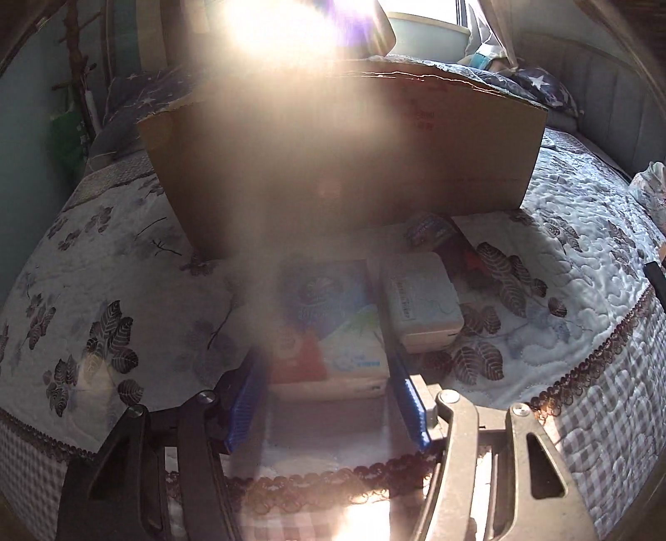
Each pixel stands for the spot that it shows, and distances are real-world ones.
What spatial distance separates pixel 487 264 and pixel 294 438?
0.576ft

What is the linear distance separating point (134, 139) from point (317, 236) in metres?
0.718

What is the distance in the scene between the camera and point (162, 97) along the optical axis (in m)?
0.529

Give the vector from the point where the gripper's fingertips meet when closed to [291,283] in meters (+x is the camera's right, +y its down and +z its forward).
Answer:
(-0.017, -0.033, 0.004)

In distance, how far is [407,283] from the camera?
13.1 centimetres

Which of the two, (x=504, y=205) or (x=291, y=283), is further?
(x=504, y=205)

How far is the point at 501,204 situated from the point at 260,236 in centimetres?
23.1

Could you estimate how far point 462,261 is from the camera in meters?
0.166

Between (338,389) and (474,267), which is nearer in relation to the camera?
(338,389)

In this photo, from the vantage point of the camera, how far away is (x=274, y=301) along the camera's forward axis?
6.30 inches

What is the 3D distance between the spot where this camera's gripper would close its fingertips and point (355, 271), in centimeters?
4.3

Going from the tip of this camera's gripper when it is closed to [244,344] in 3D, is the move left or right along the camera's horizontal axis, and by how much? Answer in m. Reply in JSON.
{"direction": "left", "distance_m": 0.047}

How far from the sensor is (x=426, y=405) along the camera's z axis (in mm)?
75

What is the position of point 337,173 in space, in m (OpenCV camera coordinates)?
(0.008, -0.071, 0.160)

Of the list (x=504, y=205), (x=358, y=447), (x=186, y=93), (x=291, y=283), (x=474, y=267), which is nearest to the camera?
(x=358, y=447)

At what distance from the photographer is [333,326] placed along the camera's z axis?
0.116 m

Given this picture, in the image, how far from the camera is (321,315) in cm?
12.0

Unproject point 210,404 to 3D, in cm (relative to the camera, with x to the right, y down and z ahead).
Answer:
(-4.0, 4.3, 7.5)

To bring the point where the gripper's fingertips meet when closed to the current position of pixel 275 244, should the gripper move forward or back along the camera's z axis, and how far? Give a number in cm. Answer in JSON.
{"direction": "forward", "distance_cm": 6.5}

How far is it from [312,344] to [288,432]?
47mm

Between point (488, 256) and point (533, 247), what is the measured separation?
0.063 meters

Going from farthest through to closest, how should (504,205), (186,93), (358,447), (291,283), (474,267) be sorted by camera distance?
1. (186,93)
2. (504,205)
3. (474,267)
4. (291,283)
5. (358,447)

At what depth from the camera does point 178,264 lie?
189 millimetres

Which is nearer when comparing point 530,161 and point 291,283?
point 291,283

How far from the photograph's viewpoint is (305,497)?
83mm

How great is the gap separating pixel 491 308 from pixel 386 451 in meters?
0.110

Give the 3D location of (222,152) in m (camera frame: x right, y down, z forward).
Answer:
(-0.062, -0.078, 0.133)
